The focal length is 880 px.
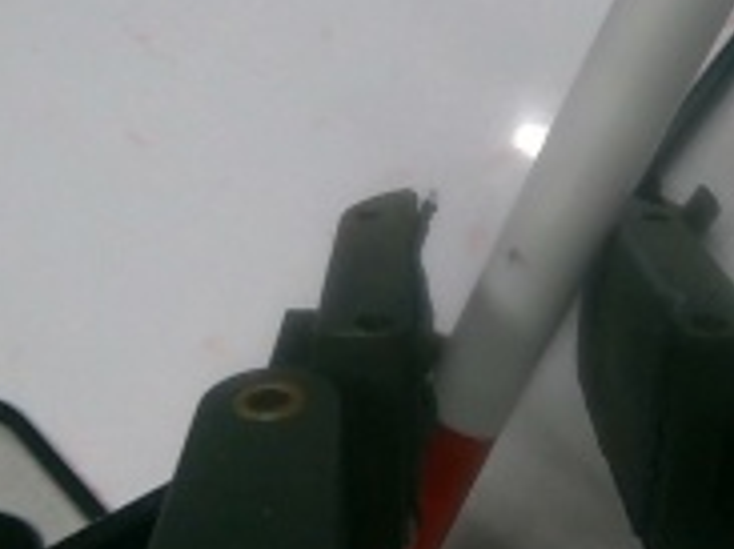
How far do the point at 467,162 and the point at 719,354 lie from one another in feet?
0.273

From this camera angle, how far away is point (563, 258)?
0.087 meters

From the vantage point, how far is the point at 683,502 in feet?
0.246

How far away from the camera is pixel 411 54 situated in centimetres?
16.3

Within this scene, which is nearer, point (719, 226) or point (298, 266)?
point (719, 226)

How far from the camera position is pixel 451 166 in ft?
0.487

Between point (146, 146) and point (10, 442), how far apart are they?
62 mm

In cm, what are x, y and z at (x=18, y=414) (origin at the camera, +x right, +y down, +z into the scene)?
(-6.1, 2.5, 16.0)

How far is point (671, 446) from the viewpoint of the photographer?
0.240ft

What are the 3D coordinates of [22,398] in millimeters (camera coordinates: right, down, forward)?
(-61, 22, 161)

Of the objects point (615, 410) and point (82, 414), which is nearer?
point (615, 410)

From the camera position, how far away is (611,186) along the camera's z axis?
0.084 meters

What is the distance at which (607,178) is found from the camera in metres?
0.083

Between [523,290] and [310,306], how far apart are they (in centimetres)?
6.1

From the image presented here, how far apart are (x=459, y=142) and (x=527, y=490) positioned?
0.060m

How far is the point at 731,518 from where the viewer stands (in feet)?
0.243

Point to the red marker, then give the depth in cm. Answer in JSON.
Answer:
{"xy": [627, 102], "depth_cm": 8.0}

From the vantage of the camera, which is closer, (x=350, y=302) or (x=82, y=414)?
(x=350, y=302)
